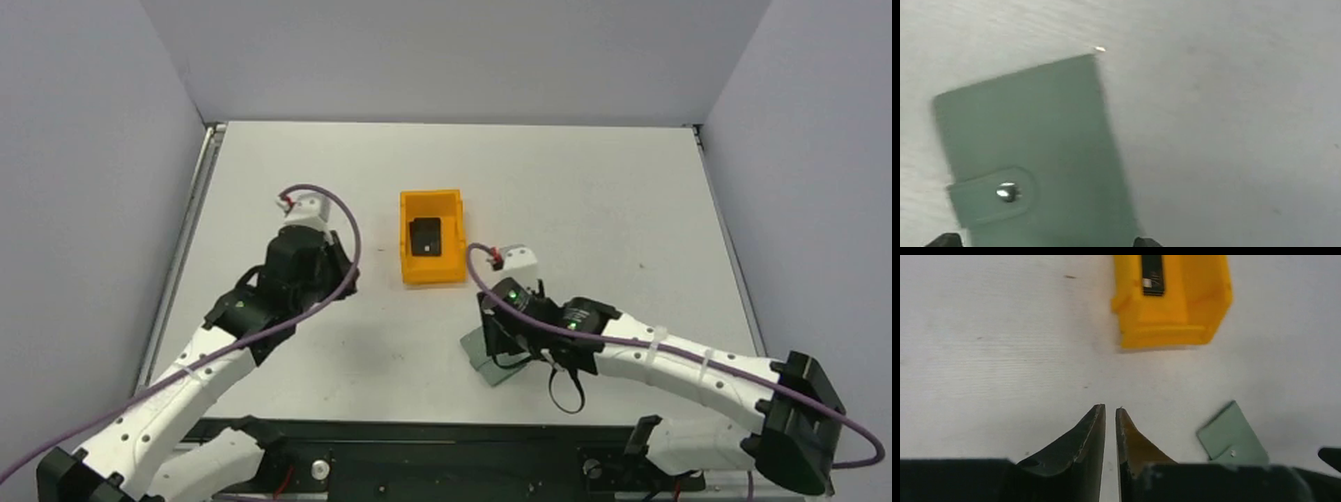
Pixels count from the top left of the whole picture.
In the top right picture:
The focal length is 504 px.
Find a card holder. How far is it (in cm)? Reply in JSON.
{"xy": [1039, 178], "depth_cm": 24.7}
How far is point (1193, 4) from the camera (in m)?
0.231
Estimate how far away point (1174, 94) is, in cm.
23.8
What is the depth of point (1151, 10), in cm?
23.2
